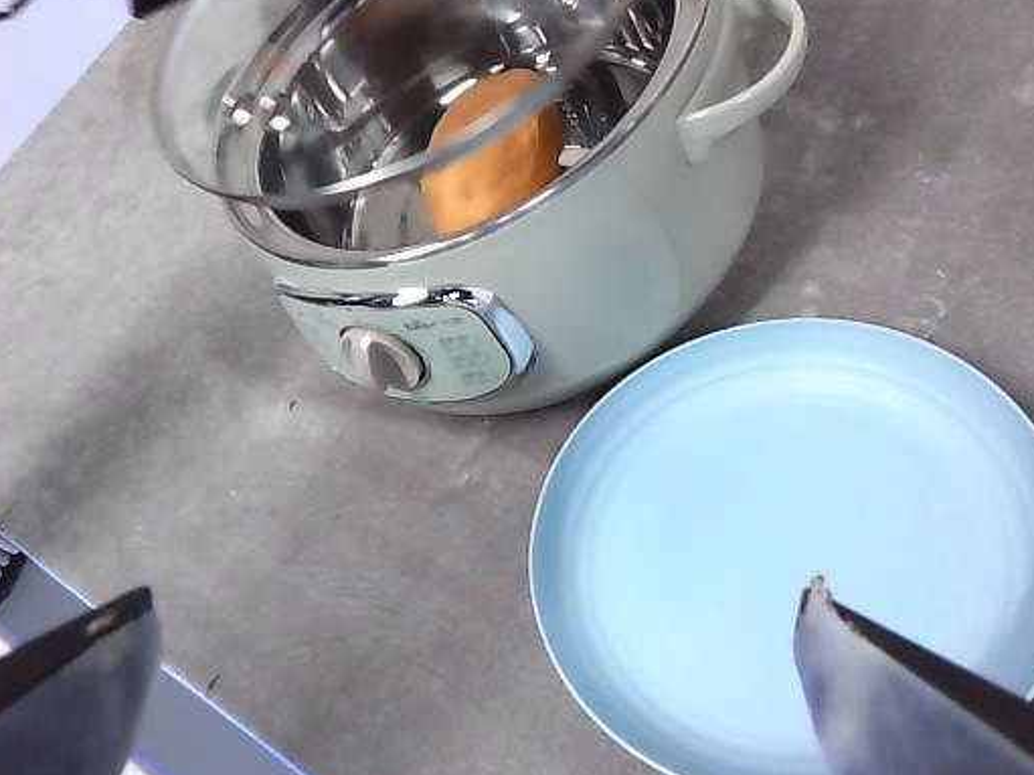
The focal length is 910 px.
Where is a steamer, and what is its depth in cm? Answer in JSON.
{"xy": [628, 217], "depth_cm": 35.4}
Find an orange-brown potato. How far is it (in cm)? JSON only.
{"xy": [494, 152], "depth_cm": 41.0}
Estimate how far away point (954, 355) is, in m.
0.39
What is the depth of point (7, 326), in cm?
67.9
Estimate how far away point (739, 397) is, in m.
0.41
